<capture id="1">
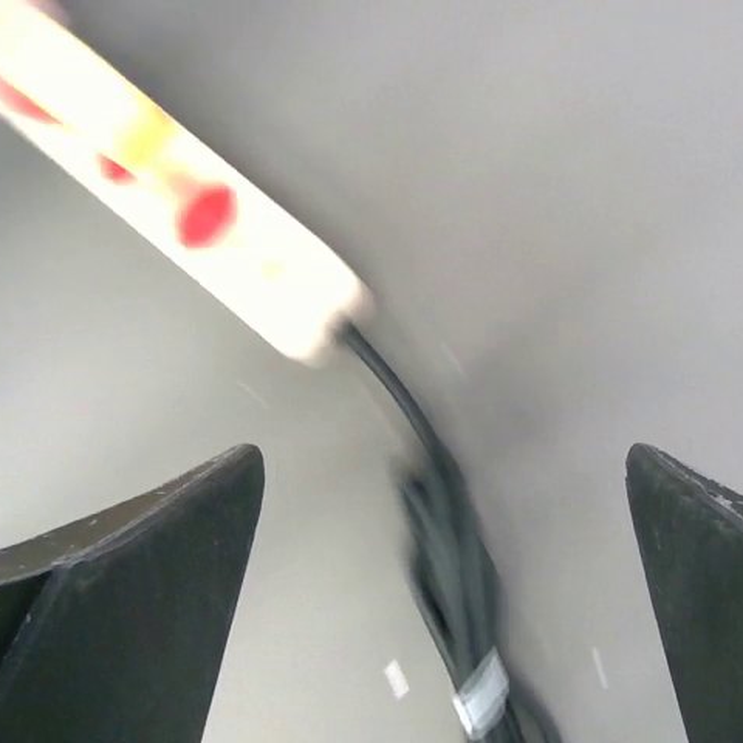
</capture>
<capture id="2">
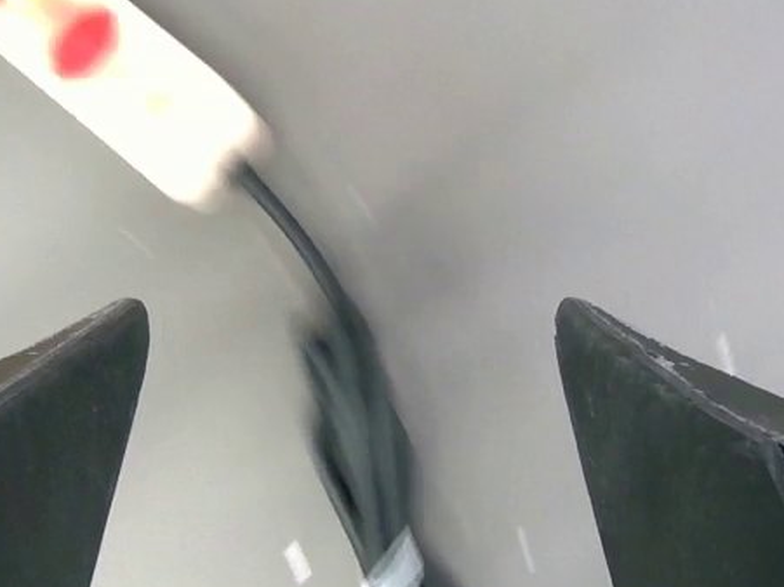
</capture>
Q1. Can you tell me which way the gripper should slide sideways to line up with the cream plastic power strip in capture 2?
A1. Left

